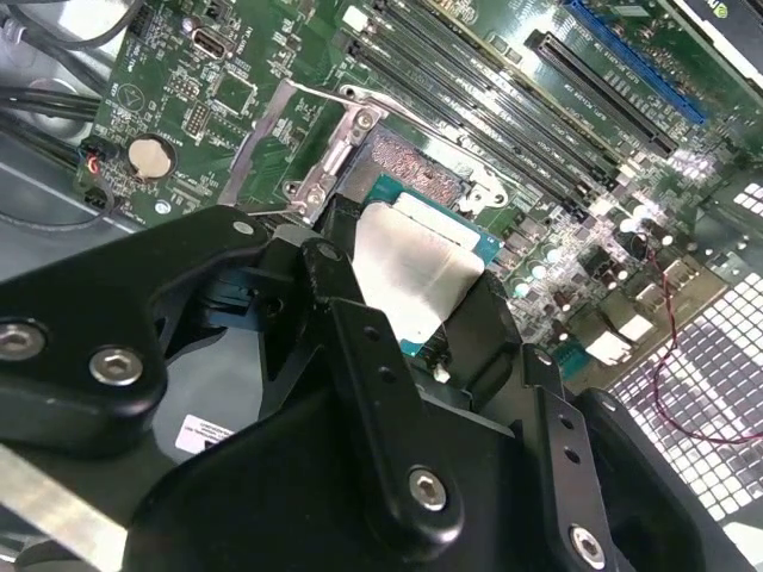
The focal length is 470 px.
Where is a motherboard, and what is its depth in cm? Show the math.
Pixel: (574, 128)
Edges: (113, 189), (715, 189)
Size in pixels = 715 - 113 = 602 px
Physical size ~ 32.0 cm
Distance from the camera = focal length * physical size / size in pixels = 470 * 32.0 / 602 = 25.0 cm
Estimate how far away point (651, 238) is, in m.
0.264
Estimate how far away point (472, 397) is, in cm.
13.0
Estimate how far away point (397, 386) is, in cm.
7.9
